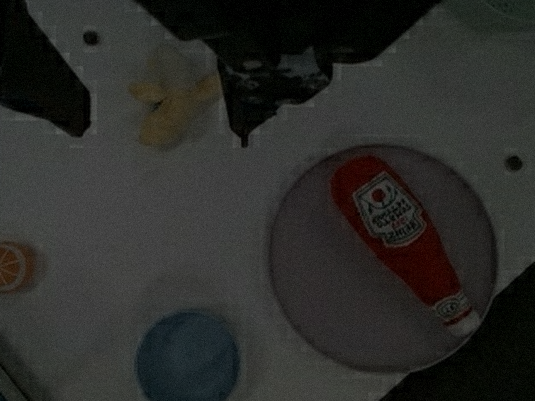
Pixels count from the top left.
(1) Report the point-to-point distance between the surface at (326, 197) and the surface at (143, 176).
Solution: about 0.213 m
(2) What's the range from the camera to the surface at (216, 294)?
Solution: about 0.604 m
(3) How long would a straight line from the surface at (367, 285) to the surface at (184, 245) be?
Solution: about 0.215 m
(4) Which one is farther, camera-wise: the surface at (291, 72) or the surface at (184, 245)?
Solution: the surface at (184, 245)
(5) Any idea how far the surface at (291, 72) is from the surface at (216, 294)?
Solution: about 0.511 m
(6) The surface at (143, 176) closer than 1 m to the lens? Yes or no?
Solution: yes
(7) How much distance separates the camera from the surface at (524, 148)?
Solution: about 0.602 m
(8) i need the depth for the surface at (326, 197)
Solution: about 0.598 m
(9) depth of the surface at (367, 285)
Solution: about 0.595 m
